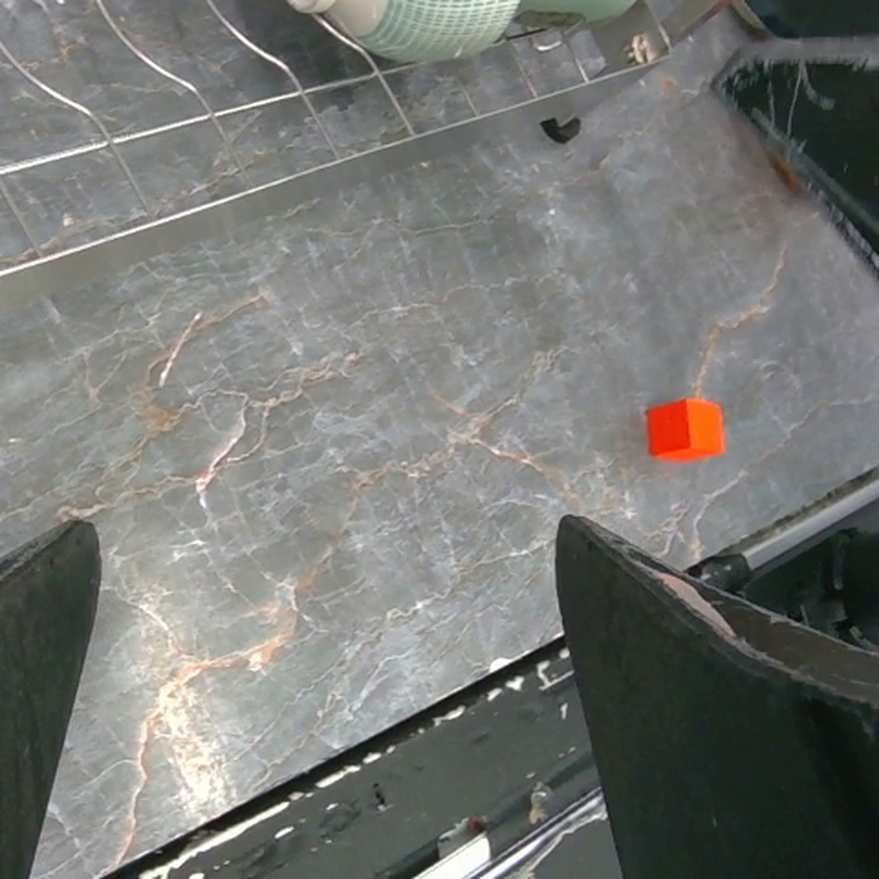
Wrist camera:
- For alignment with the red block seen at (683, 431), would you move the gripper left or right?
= right
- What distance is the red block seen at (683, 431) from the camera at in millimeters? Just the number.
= 385
